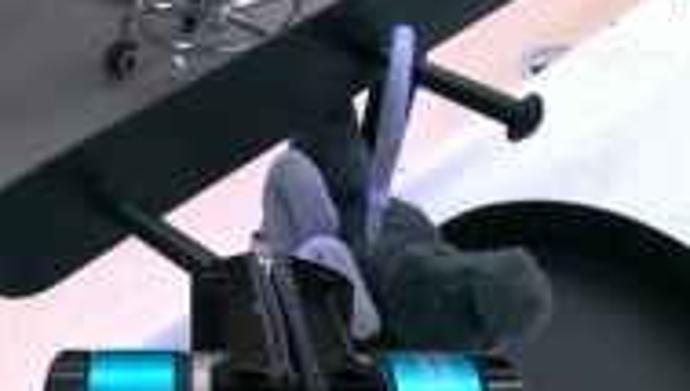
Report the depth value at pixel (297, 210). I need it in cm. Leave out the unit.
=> 18.7
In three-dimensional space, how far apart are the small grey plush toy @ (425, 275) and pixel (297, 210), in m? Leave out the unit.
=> 0.034
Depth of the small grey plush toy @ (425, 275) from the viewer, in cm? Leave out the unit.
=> 17.5
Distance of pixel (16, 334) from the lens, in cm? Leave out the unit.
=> 34.4
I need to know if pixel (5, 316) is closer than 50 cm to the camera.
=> Yes
